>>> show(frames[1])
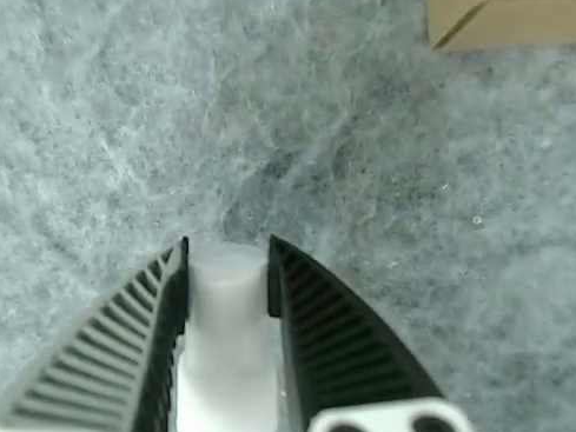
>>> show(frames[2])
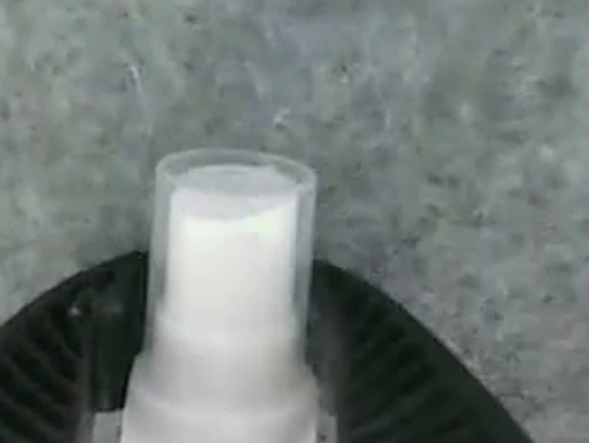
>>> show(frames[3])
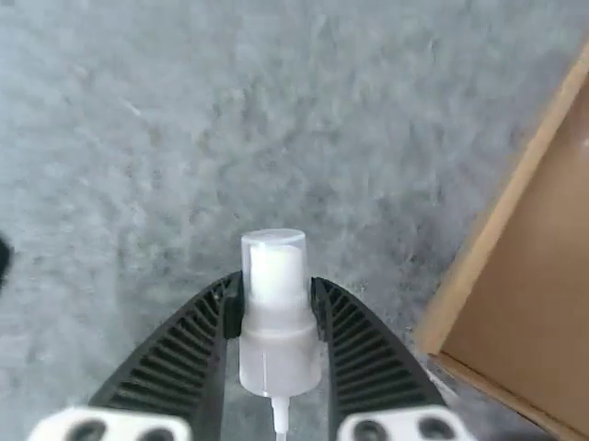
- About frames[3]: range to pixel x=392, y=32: 21.5 centimetres
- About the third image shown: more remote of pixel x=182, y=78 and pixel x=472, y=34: Pixel x=182, y=78
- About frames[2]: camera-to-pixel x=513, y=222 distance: 12.8 centimetres
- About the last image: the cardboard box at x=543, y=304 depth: 19.1 centimetres
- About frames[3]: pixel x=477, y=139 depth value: 19.7 centimetres
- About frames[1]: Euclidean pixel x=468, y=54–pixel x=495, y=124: 2.5 centimetres
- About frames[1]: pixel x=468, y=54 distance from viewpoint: 17.7 centimetres
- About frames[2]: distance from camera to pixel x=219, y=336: 11.7 centimetres
